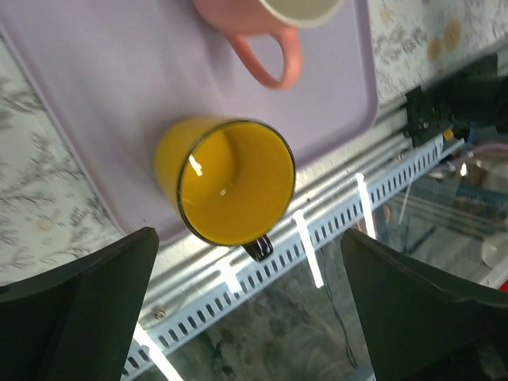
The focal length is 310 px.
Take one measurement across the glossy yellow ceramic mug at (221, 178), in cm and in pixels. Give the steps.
True size ~ 7.9 cm
Edges: (201, 237), (242, 120)
Size in the image = sqrt((242 - 201)**2 + (237 - 120)**2) = 124 px
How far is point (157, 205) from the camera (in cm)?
26.9
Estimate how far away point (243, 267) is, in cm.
33.7
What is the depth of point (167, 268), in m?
0.29
